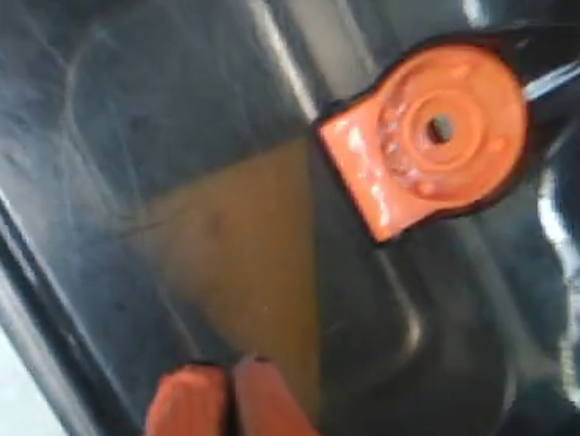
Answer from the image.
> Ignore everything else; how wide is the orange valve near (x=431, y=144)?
About 4.1 centimeters.
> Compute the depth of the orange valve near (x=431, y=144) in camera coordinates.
About 16.5 centimeters.
